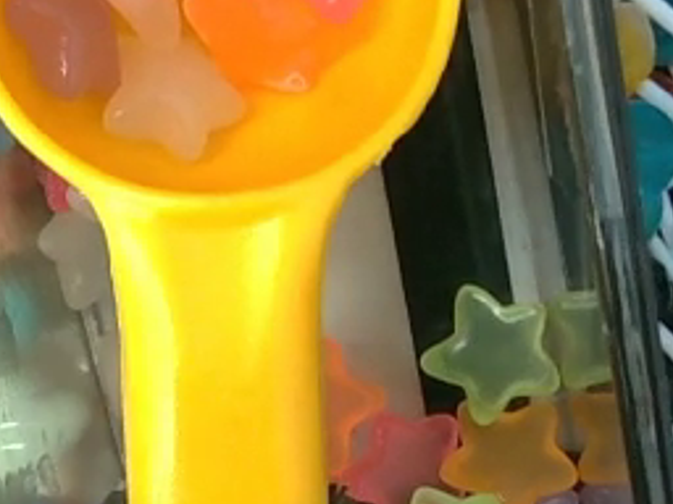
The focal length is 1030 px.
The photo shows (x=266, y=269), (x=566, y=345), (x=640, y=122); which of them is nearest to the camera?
(x=266, y=269)

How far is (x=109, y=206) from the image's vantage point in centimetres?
11.4

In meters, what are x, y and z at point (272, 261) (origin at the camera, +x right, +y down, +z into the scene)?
(-0.007, 0.001, 0.115)

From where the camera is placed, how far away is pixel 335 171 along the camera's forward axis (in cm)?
11.6

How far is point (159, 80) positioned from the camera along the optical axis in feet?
0.396

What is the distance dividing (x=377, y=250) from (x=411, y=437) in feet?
0.102

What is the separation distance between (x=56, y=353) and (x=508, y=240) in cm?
7.4

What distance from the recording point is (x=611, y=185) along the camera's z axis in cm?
11.3

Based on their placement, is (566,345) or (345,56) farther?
(566,345)

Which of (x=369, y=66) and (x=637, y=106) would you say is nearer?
(x=369, y=66)

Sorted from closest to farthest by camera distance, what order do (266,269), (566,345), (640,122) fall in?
(266,269)
(640,122)
(566,345)

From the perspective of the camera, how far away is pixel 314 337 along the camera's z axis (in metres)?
0.117

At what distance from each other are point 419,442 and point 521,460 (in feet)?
0.055

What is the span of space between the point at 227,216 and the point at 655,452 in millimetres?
54

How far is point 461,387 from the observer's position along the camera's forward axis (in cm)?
16.8

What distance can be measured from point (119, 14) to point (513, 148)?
0.071 meters

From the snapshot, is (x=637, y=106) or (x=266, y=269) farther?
(x=637, y=106)

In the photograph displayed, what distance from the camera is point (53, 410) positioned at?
149 mm

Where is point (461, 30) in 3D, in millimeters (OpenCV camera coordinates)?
(19, -33, 164)

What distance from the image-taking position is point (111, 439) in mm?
171

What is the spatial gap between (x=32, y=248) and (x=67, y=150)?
0.145ft

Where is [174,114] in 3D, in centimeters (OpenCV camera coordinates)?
(-1.9, -1.6, 12.0)

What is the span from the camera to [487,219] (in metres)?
0.169
